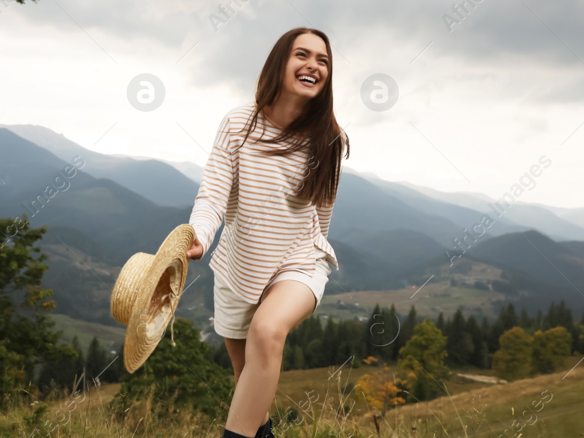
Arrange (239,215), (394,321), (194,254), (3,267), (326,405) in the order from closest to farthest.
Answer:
(194,254)
(239,215)
(326,405)
(3,267)
(394,321)

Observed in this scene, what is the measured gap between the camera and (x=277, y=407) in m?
4.04

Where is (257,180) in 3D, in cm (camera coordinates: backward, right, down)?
(-297, -17, -19)

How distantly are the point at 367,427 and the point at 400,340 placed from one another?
61963 millimetres

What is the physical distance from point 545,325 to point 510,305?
7756 millimetres

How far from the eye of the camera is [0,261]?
18.9m

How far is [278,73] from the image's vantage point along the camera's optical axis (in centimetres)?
307

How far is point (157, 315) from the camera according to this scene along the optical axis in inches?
105

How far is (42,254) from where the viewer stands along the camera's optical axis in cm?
1933

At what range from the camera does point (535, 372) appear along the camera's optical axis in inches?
2308

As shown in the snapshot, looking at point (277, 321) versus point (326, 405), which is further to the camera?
point (326, 405)

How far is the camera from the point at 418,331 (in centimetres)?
5611

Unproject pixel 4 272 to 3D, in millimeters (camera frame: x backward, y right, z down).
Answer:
(-19417, -9543, 1771)

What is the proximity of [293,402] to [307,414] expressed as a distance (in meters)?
0.13

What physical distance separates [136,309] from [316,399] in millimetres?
2186

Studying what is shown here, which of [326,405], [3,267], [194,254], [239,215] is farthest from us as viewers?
[3,267]

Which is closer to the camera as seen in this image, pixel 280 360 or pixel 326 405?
pixel 280 360

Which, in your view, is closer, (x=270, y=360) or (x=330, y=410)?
(x=270, y=360)

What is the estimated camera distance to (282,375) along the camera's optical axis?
49032 millimetres

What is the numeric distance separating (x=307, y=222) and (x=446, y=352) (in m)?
55.5

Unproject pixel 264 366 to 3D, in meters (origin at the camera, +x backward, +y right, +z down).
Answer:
(-2.65, -0.12, 0.65)

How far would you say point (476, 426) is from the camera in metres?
3.38

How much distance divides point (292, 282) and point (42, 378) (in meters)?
25.9
